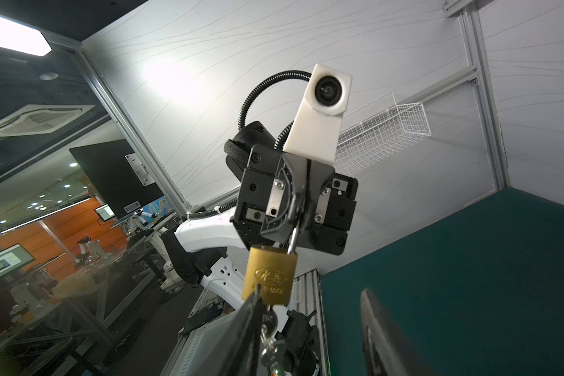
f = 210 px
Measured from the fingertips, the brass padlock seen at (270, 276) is 23 mm away.
